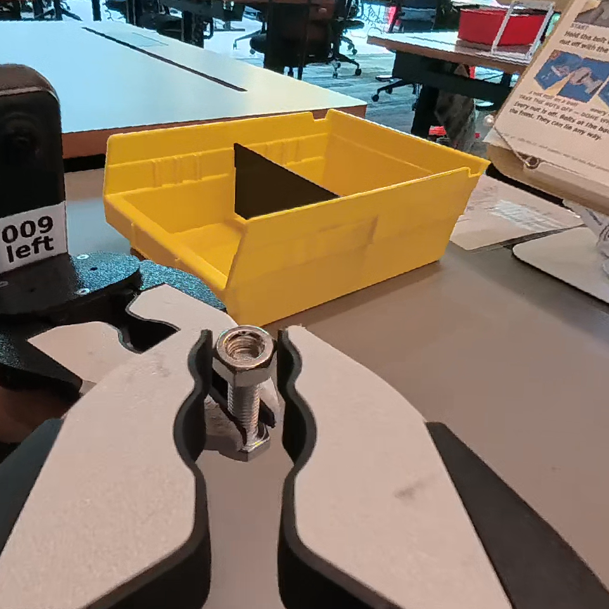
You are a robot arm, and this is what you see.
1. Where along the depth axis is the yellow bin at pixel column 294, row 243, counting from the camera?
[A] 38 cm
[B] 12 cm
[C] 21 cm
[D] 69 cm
[A]
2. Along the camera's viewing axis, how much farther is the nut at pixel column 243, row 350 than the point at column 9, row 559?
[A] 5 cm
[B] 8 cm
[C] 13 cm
[B]
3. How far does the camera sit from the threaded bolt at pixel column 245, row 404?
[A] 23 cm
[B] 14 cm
[B]
